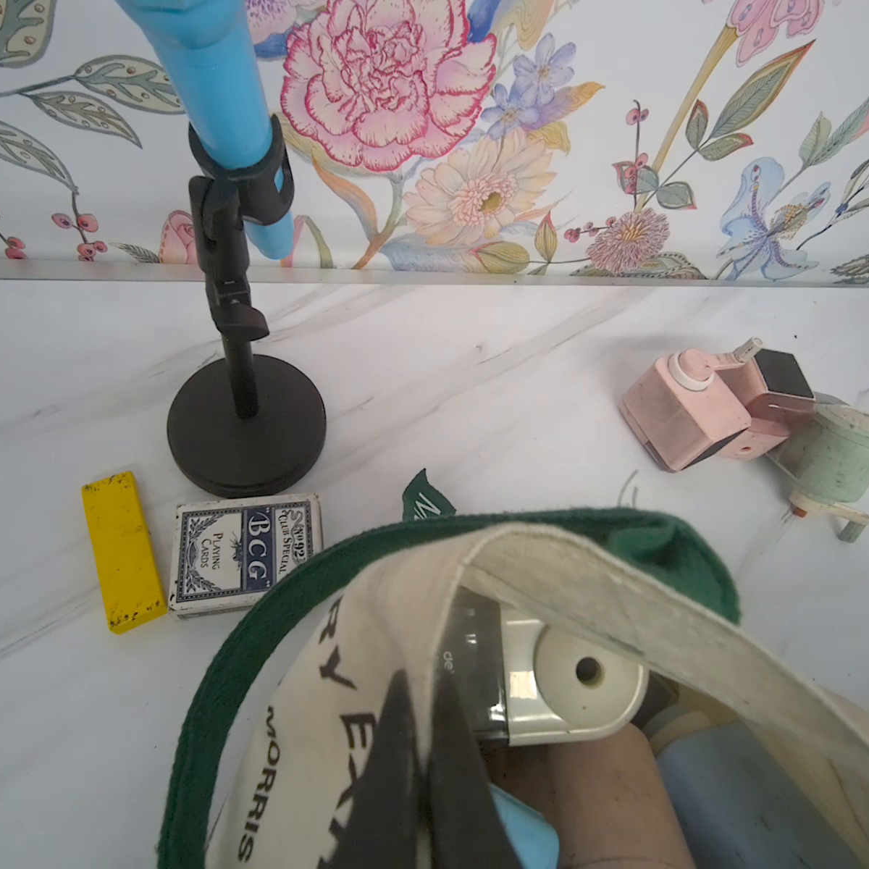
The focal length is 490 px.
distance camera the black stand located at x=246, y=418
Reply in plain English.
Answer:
The camera's distance to the black stand located at x=246, y=418 comes out to 349mm.
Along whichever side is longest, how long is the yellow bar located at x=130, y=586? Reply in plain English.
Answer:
A ruler laid along the yellow bar located at x=130, y=586 would read about 91mm.
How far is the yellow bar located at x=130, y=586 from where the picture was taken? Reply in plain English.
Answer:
From the look of it, the yellow bar located at x=130, y=586 is 290mm from the camera.
